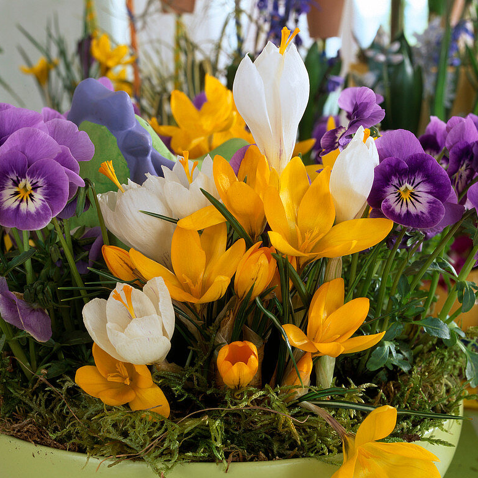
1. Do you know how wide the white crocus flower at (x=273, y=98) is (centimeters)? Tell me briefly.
For the white crocus flower at (x=273, y=98), the width is 4.0 centimeters.
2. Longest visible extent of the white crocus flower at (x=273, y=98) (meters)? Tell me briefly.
The longest side of the white crocus flower at (x=273, y=98) is approximately 0.076 meters.
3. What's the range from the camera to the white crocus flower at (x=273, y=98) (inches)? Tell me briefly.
The white crocus flower at (x=273, y=98) has a depth from the camera of 19.3 inches.
